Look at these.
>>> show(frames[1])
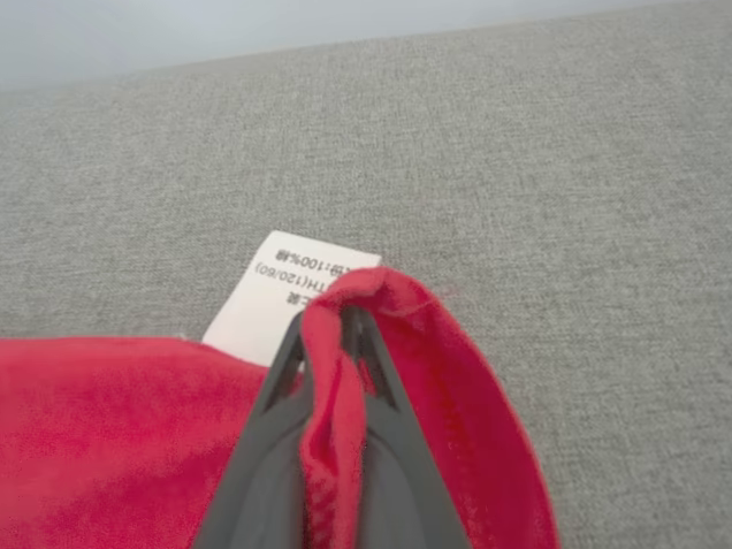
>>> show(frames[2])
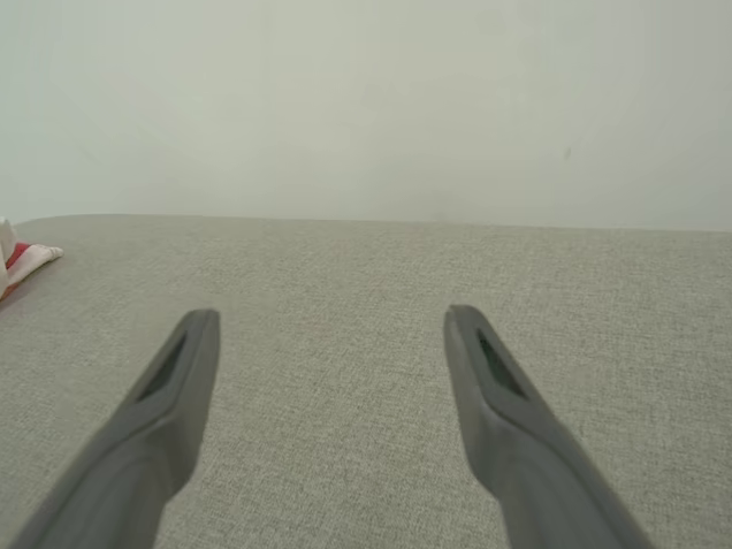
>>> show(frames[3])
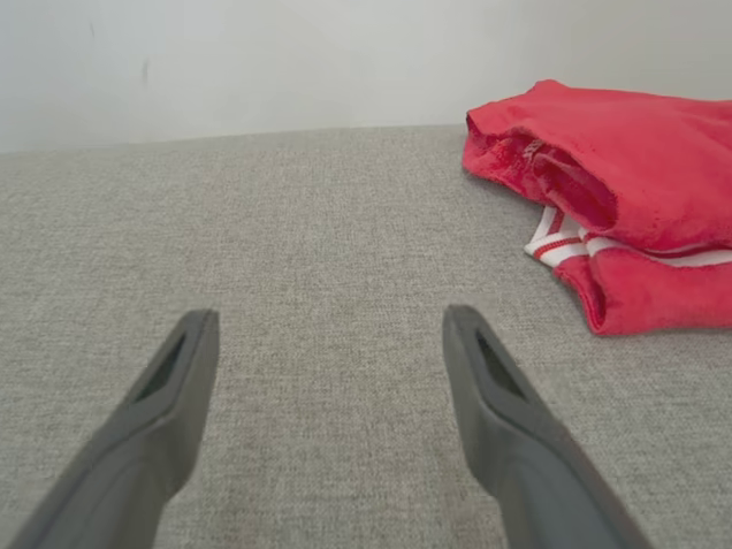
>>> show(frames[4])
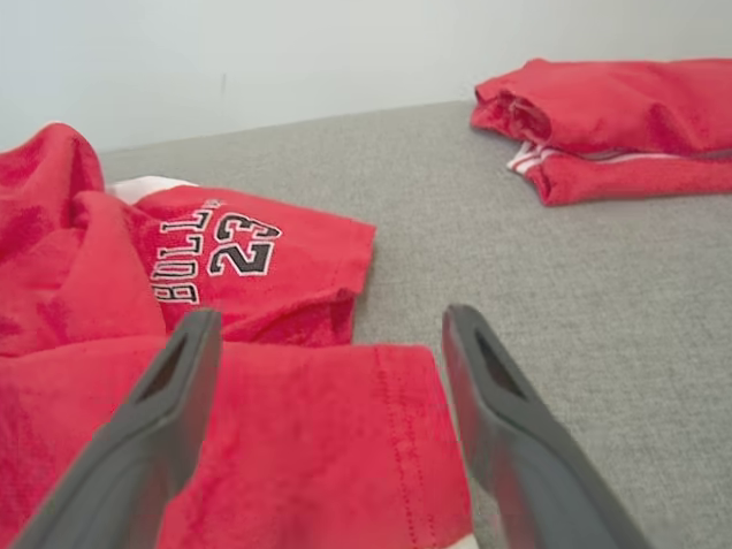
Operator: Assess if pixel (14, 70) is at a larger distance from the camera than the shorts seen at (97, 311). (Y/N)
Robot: Y
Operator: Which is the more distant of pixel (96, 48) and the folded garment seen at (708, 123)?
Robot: pixel (96, 48)
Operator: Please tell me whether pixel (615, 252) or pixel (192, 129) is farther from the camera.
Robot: pixel (192, 129)
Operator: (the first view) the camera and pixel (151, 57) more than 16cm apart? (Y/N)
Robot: Y
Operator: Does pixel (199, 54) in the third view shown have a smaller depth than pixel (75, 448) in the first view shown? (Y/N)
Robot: N
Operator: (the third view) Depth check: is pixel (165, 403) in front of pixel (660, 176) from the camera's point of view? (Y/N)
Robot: Y
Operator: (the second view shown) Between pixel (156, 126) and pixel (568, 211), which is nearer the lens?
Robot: pixel (568, 211)
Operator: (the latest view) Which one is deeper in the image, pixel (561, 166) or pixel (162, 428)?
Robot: pixel (561, 166)
